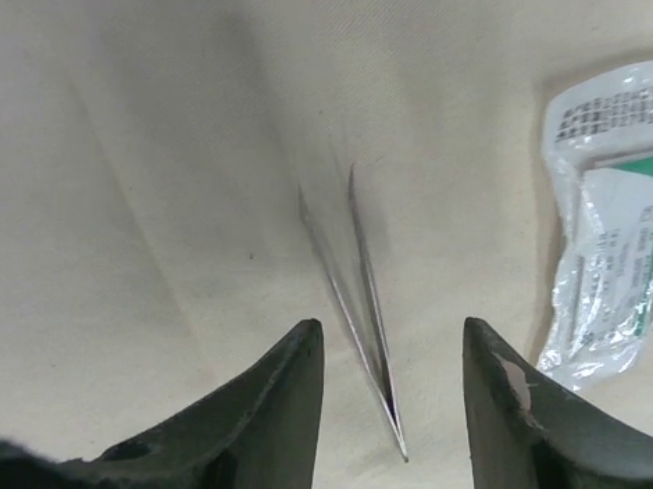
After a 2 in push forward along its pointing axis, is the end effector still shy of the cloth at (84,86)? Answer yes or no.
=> No.
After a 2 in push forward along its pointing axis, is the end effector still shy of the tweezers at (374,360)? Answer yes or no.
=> No.
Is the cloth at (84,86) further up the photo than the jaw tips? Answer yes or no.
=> Yes.
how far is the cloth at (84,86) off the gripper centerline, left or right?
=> Approximately 62 mm to the left.
